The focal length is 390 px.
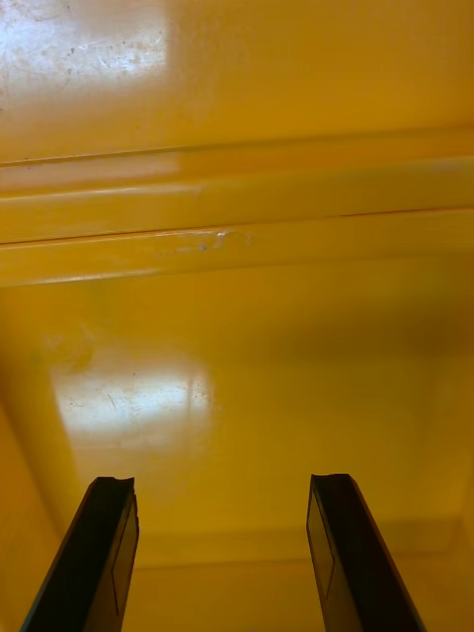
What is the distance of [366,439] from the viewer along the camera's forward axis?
247mm

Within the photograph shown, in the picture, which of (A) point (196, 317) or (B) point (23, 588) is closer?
(A) point (196, 317)

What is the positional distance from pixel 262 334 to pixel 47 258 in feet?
0.40

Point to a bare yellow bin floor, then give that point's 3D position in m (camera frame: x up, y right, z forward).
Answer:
(238, 326), at (-0.011, 0.006, 0.211)

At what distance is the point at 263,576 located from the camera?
29.5 centimetres

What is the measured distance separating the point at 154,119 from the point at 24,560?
0.921 ft

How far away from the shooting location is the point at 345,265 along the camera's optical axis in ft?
0.64

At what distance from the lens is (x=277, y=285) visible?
201 millimetres

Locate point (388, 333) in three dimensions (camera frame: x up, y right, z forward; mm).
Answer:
(-15, 89, 213)

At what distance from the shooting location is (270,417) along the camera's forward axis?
0.24 metres

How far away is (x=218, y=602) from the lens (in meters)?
0.28

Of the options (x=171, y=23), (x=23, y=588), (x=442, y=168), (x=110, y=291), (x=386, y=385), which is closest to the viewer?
(x=442, y=168)

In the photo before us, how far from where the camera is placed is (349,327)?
211 millimetres

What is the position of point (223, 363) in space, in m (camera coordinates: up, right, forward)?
(-0.033, -0.002, 0.222)

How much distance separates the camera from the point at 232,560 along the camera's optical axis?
0.30 m

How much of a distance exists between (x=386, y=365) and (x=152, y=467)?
164 mm

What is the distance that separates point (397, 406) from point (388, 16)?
0.20 metres

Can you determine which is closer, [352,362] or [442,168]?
[442,168]
